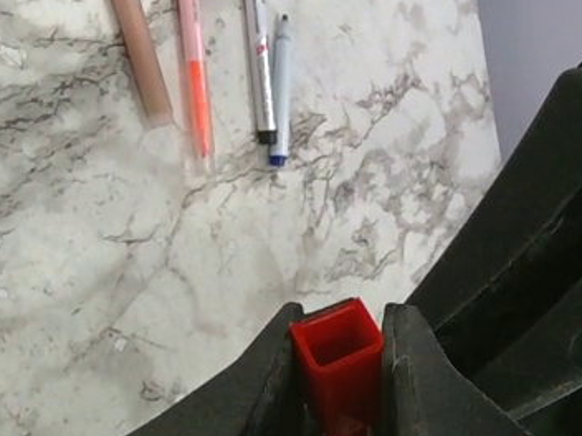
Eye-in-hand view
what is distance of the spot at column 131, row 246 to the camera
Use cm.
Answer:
32.4
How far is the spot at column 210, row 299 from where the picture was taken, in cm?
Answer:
36.3
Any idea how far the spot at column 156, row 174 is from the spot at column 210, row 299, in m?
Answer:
0.069
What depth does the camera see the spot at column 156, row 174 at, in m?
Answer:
0.337
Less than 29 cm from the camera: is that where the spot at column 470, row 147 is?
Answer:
No
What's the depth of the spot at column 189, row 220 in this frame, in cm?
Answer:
35.2
